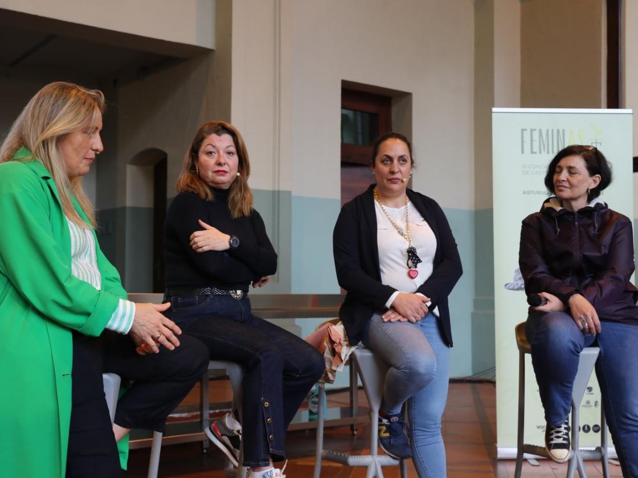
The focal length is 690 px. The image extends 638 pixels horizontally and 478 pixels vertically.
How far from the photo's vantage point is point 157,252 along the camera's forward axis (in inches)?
279

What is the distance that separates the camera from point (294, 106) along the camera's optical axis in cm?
573

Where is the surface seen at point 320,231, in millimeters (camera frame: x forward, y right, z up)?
(5883, 17, 61)

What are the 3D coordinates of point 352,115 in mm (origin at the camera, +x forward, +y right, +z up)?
(6428, 311, 1158)

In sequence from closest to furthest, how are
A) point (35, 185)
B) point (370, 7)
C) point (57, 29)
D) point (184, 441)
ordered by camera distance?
point (35, 185) → point (184, 441) → point (57, 29) → point (370, 7)

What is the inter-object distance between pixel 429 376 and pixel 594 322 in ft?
2.03

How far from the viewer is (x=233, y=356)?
2.25 meters

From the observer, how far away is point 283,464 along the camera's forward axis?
342 cm

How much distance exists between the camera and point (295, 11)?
5.76 m

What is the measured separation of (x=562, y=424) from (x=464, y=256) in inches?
172

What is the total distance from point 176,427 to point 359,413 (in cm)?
140

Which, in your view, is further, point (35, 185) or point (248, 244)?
point (248, 244)

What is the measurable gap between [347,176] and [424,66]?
1332mm

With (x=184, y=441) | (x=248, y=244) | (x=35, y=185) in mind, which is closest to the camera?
(x=35, y=185)

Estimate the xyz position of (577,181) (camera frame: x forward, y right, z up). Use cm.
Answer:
(269, 101, 22)

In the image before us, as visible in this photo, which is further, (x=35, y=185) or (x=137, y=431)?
(x=137, y=431)

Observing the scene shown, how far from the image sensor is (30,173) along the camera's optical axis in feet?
5.81

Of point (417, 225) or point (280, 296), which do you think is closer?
point (417, 225)

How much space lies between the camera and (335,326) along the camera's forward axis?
262 cm

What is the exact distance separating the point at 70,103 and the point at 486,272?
17.6 ft

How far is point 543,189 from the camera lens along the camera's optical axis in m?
3.58

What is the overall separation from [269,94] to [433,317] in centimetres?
330

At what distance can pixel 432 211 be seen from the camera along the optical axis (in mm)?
2775
